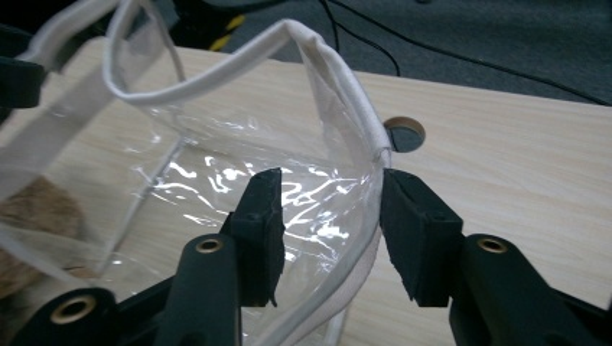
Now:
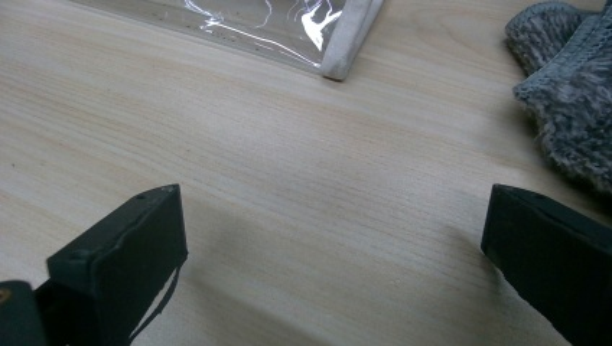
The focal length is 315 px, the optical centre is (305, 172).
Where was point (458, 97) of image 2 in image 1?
out of view
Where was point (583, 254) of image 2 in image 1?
on the gripper
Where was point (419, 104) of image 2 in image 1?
out of view
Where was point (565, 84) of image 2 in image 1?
out of view
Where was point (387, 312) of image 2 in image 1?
out of view
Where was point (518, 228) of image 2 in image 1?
on the gripper
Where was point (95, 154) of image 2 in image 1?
out of view
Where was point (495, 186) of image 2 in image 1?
on the gripper
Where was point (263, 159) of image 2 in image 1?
out of view
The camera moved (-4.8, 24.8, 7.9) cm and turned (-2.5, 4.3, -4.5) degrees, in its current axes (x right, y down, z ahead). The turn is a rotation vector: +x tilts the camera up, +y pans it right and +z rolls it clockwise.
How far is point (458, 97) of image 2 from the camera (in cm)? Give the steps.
Match in image 1: out of view, so can't triangulate
Depth by eye ≈ 12.8 cm
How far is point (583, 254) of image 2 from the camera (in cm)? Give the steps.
Match in image 1: it moves with the camera, so can't triangulate
Depth by eye ≈ 5.6 cm
